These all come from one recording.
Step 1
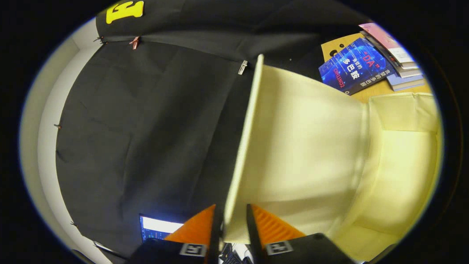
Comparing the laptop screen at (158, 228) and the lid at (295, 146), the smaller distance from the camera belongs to the lid.
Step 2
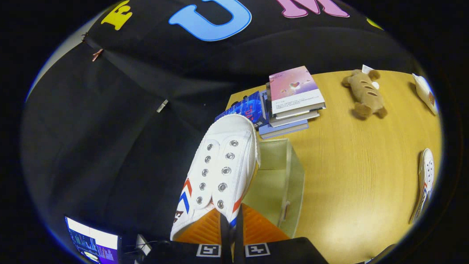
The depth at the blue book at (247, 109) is 54.9 cm.
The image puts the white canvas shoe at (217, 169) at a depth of 14.0 cm.
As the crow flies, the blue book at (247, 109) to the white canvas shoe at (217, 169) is 43.7 cm.
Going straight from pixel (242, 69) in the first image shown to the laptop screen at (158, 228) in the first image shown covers 105.3 cm.
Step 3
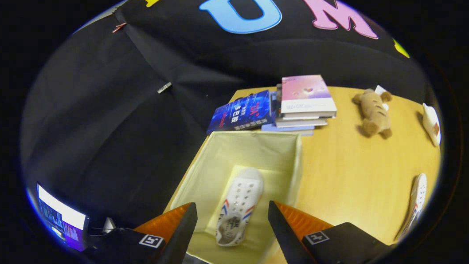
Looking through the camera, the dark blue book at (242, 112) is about 52.6 cm away.
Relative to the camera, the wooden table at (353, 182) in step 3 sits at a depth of 24.8 cm.
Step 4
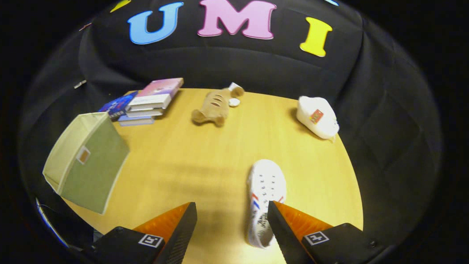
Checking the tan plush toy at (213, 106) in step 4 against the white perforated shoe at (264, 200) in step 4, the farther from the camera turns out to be the tan plush toy.
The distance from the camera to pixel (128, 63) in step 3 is 62.8 cm.
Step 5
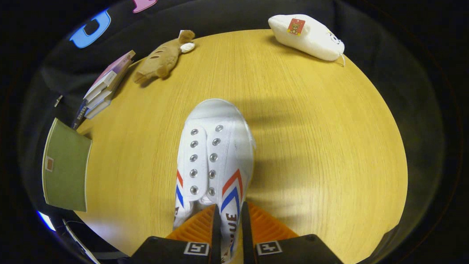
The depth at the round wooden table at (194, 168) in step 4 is 35.4 cm.
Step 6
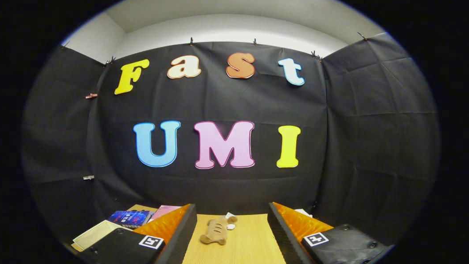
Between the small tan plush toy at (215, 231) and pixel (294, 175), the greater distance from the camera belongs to pixel (294, 175).
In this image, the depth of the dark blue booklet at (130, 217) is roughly 47.3 cm.
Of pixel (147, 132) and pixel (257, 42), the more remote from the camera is pixel (257, 42).
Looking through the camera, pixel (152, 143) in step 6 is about 81.6 cm away.
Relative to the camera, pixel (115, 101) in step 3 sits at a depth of 60.7 cm.
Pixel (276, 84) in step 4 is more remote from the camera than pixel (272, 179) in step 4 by 43.9 cm.
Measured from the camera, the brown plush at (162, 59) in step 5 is 29.6 cm away.
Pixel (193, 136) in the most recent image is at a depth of 84.4 cm.
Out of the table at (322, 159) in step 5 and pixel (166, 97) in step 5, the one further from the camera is pixel (166, 97) in step 5.
